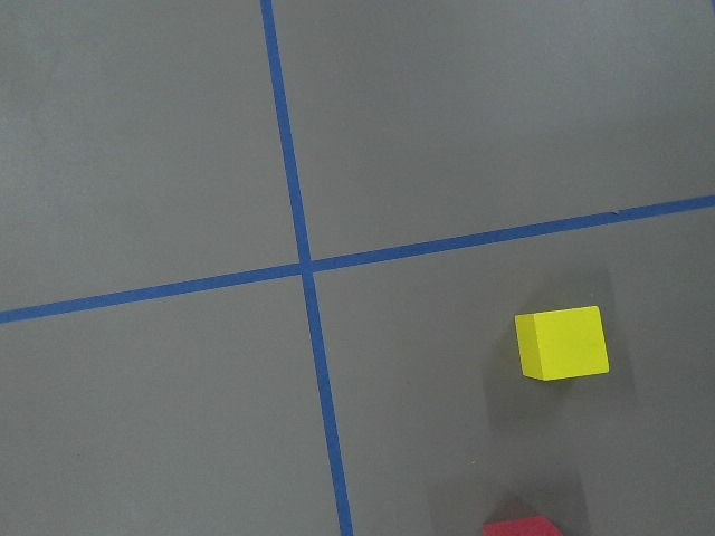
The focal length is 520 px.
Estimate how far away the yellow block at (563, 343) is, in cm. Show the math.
Real size: about 6.3 cm
Opposite edges: (520, 349), (604, 338)
Apparent size = sqrt((604 - 520)^2 + (349 - 338)^2) = 85 px
Distance from the camera = focal length * real size / apparent size = 520 * 6.3 / 85 = 38.5 cm
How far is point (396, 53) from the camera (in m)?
0.456
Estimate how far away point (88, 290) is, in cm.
43.8
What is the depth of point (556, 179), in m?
0.443
